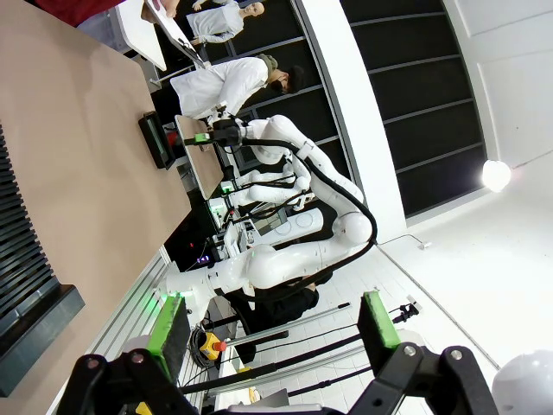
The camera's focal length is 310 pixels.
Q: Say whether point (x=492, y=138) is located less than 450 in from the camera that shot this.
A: Yes
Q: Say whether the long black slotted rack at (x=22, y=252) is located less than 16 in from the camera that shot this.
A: Yes
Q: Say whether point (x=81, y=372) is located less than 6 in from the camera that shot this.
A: Yes
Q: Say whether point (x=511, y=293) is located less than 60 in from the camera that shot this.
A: No
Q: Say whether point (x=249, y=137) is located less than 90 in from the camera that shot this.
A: Yes
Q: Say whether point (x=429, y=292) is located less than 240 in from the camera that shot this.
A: Yes
